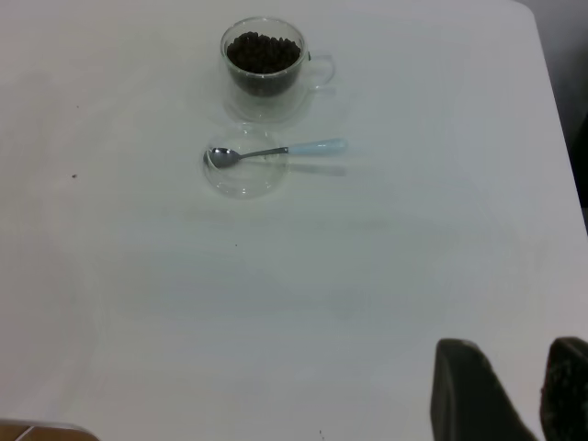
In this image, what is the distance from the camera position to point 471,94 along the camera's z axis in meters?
0.64

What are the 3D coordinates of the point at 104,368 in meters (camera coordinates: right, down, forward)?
(-0.155, 0.120, 0.472)

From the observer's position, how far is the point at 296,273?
520 mm

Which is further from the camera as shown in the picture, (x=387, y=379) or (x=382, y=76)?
(x=382, y=76)

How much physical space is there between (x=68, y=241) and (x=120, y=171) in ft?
0.29

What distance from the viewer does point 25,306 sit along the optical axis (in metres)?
0.50

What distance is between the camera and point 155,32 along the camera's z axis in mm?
679

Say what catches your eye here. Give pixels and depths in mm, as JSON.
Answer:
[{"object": "coffee cup", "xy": [265, 68], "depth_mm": 573}]

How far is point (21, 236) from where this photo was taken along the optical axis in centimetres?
53.2

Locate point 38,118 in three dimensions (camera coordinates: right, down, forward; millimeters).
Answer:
(-270, -116, 607)

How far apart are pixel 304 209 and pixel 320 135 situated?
0.317 ft

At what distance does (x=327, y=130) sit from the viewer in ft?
2.00

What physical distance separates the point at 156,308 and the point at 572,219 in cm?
41.1

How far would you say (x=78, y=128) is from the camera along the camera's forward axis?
600 mm

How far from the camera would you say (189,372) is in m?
0.47

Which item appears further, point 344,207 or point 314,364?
point 344,207

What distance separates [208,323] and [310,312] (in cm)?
9.2

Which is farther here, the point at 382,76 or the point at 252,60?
the point at 382,76
